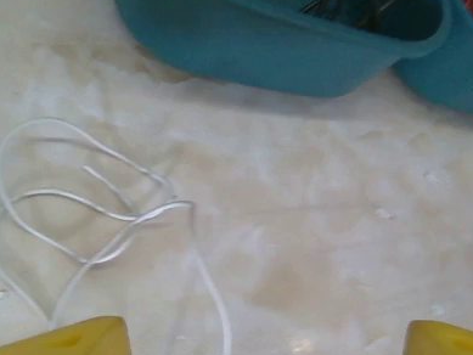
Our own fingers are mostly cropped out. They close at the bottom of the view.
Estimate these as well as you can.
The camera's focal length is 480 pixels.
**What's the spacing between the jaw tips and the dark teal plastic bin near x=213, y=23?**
5.0 in

